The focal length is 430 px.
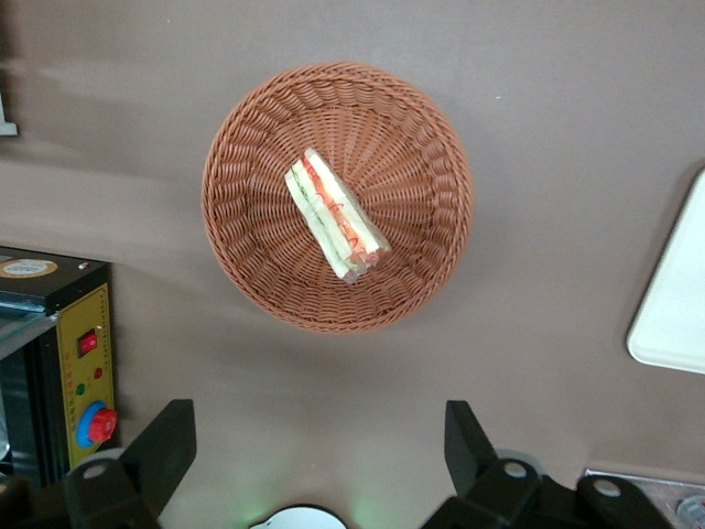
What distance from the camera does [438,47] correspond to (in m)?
0.455

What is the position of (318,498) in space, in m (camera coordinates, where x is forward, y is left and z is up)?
(0.665, 0.057, -0.357)

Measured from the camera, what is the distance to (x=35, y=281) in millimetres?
463

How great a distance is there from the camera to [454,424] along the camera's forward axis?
0.433ft

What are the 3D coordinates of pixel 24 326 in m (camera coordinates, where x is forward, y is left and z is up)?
(0.413, 0.322, -0.055)

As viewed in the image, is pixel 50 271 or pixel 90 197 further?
pixel 90 197

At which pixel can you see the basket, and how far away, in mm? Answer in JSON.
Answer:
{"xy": [413, 170], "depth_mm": 486}

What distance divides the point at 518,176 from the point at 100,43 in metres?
0.491

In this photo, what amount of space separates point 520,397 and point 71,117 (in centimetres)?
67.0

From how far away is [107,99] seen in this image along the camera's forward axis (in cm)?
48.6

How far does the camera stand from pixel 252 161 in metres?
0.491

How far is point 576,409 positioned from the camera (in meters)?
0.594

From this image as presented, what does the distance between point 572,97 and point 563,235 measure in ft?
0.511

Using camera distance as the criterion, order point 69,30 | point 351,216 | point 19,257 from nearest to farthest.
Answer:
point 351,216 → point 69,30 → point 19,257

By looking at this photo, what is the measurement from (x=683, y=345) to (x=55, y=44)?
2.745ft

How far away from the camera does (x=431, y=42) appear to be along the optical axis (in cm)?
45.4

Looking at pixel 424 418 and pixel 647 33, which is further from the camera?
pixel 424 418

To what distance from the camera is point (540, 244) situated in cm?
52.0
